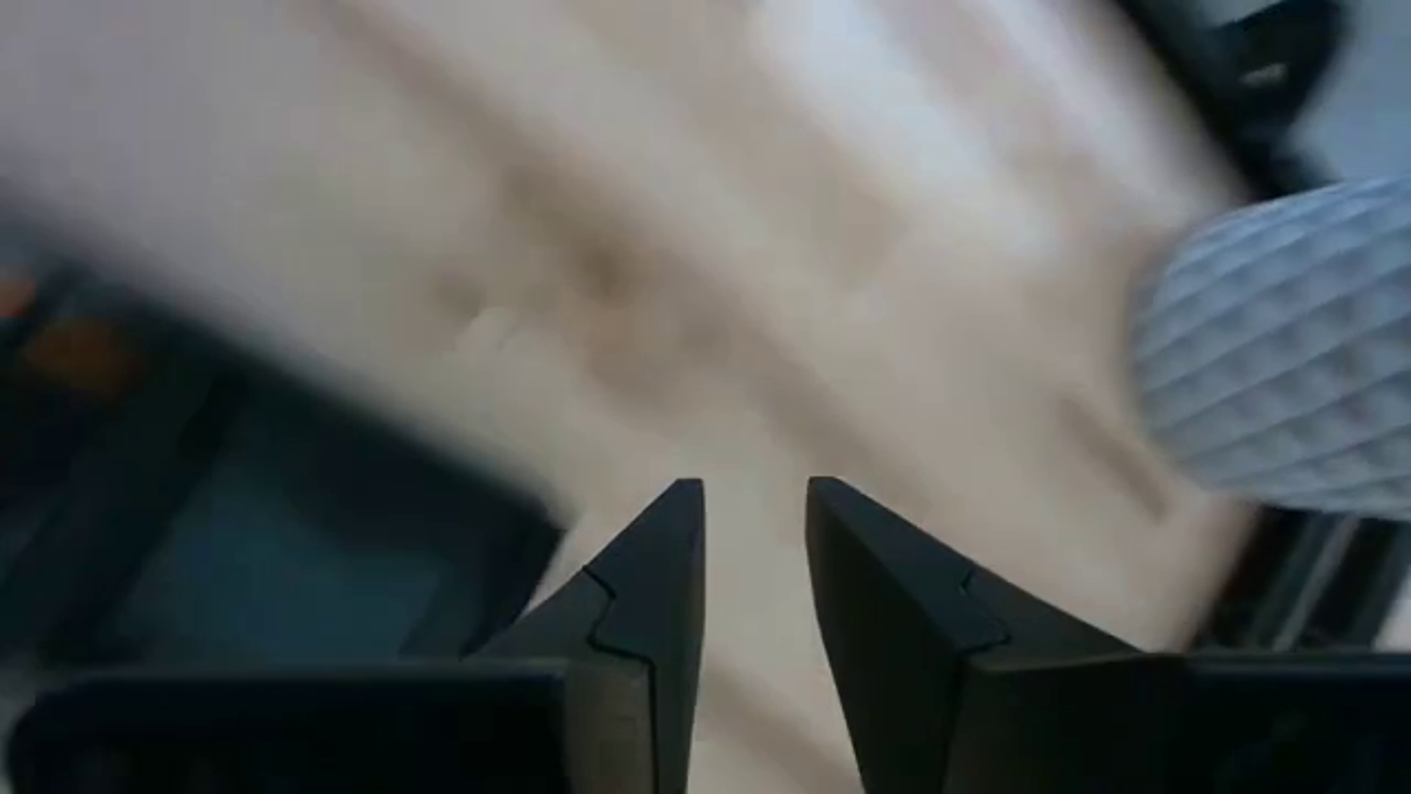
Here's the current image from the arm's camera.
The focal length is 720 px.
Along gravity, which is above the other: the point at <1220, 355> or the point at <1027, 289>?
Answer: point at <1220, 355>
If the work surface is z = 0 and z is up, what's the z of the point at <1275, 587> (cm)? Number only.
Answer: 1.6
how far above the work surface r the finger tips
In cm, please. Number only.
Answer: 14.2
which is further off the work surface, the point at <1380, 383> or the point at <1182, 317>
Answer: point at <1380, 383>
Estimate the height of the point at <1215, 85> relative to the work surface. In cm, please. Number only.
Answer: 1.7
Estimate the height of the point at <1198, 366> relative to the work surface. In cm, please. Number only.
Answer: 3.6
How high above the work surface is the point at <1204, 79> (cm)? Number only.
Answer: 1.5
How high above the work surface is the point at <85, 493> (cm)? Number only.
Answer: 0.0
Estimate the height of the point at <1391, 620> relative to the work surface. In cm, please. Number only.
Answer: 2.2
